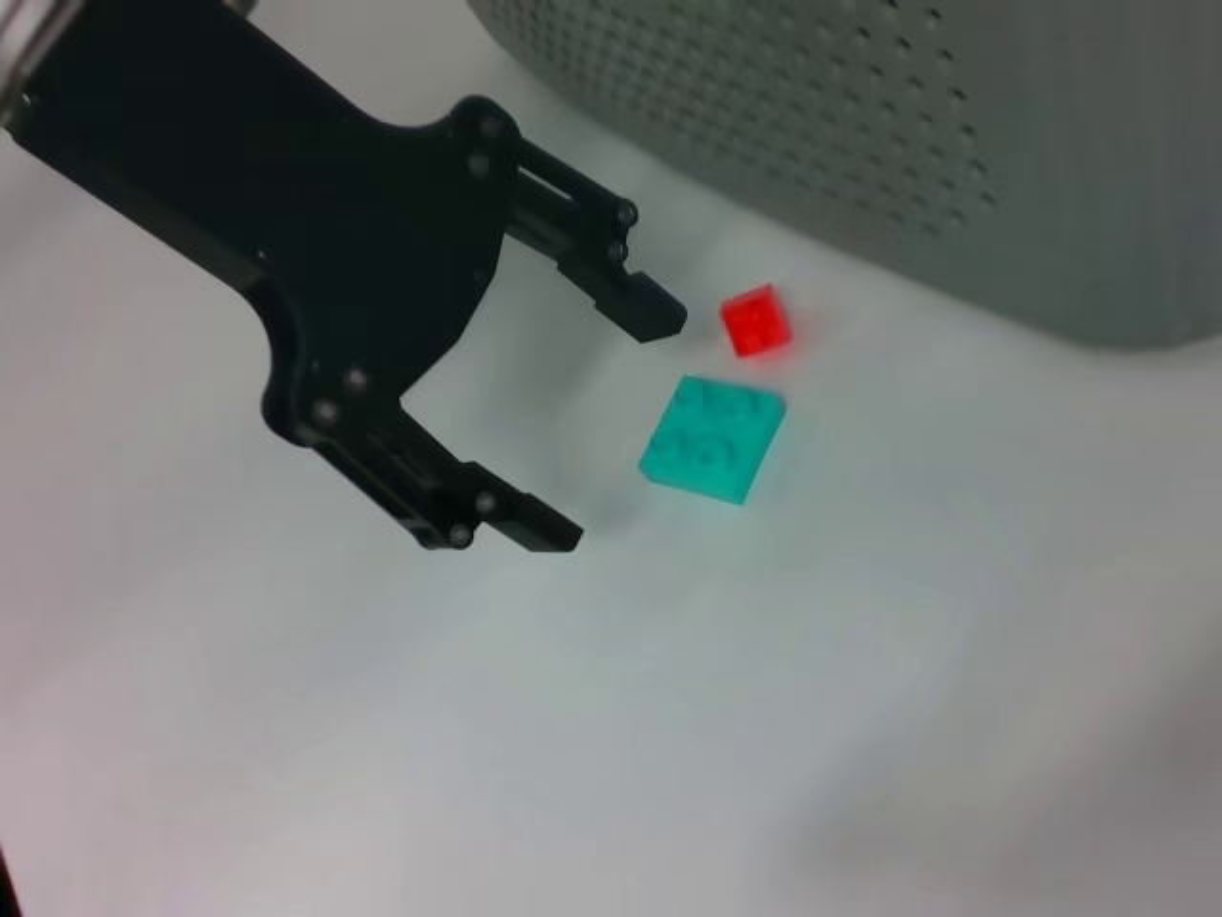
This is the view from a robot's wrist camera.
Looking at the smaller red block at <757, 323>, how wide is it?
1.7 cm
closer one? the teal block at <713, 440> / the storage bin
the storage bin
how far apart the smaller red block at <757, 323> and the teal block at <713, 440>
3.8 cm
